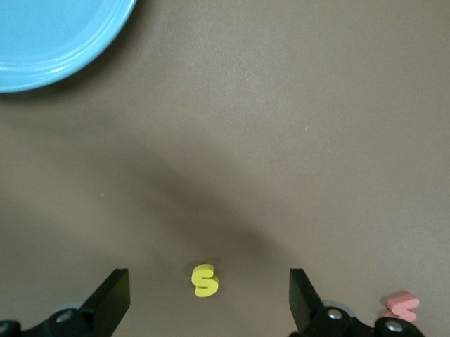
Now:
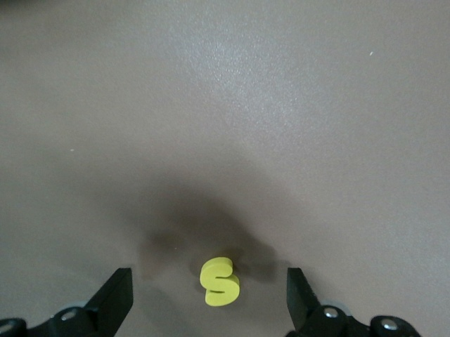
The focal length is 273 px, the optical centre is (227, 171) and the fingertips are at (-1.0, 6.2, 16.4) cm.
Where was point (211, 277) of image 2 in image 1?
[199, 277]
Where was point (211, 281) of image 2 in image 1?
[198, 280]
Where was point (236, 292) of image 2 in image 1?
[216, 287]
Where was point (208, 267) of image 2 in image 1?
[197, 271]
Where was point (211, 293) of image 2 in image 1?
[199, 288]
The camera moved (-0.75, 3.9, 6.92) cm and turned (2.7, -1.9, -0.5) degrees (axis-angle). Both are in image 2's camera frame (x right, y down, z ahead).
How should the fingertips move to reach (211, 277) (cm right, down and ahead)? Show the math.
Same point in image 1: (199, 277)
Lens distortion: small
With the camera's turn undone = (199, 277) rotated by (-2.7, 1.9, 0.5) degrees = (207, 292)
Shift in y = 292 - 277 = 15 px
Pixels from centre = 292 - 171 = 121 px
Depth = (focal length · move down - pixels from centre · move ahead) / shift = (273 · 3.9 - 121 · 6.92) / 15 = (1064.7 - 837.32) / 15 = 227.38 / 15 = 15.2 cm
Right of the camera = (x - centre x) · depth / focal length = (211 - 227) · 15.2 / 273 = -0.9 cm
Down from the camera = (y - centre y) · depth / focal length = (277 - 171) · 15.2 / 273 = 5.9 cm
Offset = (right, down, depth) - fingertips = (-0.9, 5.9, 15.2) - (-1.0, 6.2, 16.4) = (0.1, -0.3, -1.2) cm
Between the fingers? yes
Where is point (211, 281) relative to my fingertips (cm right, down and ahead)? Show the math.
Same point in image 1: (198, 280)
Lens distortion: small
With the camera's turn undone = (198, 280) rotated by (-2.7, 1.9, 0.5) degrees = (206, 295)
Shift in y = 295 - 281 = 14 px
Pixels from centre = 295 - 171 = 124 px
Depth = (focal length · move down - pixels from centre · move ahead) / shift = (273 · 3.9 - 124 · 6.92) / 14 = (1064.7 - 858.08) / 14 = 206.62 / 14 = 14.8 cm
Right of the camera = (x - centre x) · depth / focal length = (211 - 227) · 14.8 / 273 = -0.9 cm
Down from the camera = (y - centre y) · depth / focal length = (281 - 171) · 14.8 / 273 = 6.0 cm
Offset = (right, down, depth) - fingertips = (-0.9, 6.0, 14.8) - (-1.0, 6.2, 16.4) = (0.1, -0.2, -1.6) cm
Between the fingers? yes
